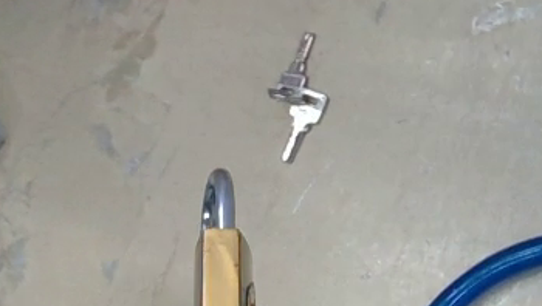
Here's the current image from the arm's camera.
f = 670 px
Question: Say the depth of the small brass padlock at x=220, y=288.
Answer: 0.128 metres

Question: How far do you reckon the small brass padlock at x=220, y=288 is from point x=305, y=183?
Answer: 0.234 metres

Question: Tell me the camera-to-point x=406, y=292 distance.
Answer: 0.310 metres

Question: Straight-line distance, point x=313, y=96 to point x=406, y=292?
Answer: 0.118 metres

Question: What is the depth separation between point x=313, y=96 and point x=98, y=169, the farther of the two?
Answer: 0.101 metres

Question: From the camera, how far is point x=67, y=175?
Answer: 0.489 metres

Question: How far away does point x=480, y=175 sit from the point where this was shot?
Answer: 0.304 metres

